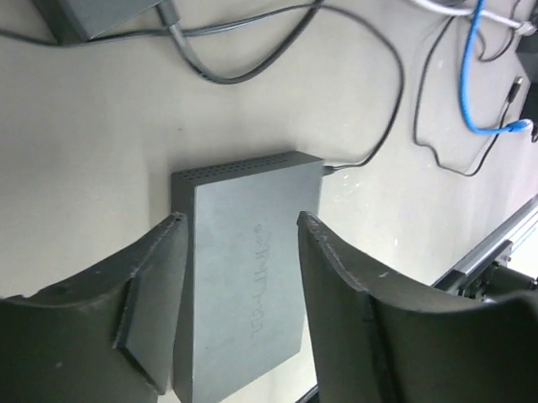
Current distance from fingertips to the dark-grey switch box at x=239, y=328?
1. 2.5 inches
2. 4.8 inches
=> 2
